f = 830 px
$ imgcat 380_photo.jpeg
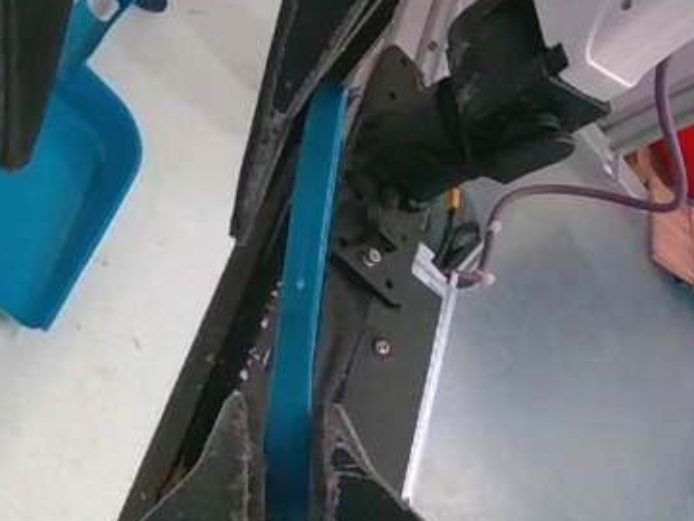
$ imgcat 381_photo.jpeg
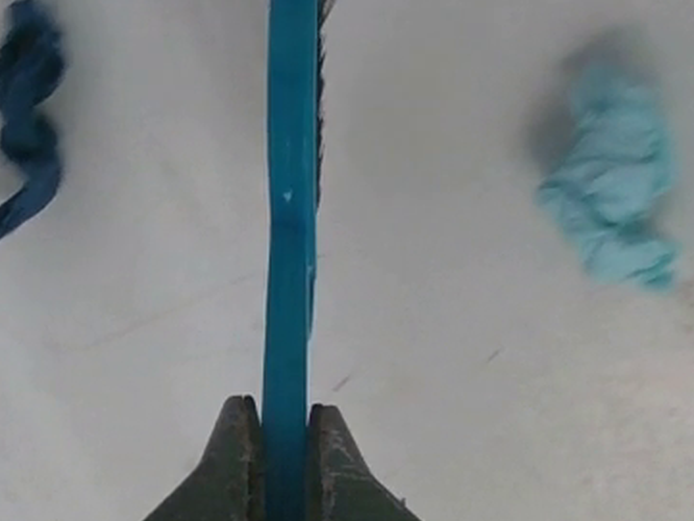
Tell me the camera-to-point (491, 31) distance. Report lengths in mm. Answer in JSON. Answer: {"answer_mm": 238}
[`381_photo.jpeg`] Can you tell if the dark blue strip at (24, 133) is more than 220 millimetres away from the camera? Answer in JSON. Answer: {"answer": true}
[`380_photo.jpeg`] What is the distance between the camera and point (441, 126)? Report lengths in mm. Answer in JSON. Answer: {"answer_mm": 491}
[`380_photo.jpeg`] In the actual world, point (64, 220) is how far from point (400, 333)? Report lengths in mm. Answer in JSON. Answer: {"answer_mm": 216}
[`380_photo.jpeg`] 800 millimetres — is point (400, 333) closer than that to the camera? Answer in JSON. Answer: {"answer": true}
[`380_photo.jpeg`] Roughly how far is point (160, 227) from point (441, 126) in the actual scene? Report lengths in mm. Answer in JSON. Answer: {"answer_mm": 182}
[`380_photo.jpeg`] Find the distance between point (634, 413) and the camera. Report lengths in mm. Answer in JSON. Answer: {"answer_mm": 683}
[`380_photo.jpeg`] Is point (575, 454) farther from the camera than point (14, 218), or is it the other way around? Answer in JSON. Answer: {"answer": "point (575, 454)"}
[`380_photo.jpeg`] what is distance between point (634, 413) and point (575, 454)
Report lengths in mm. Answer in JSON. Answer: {"answer_mm": 116}
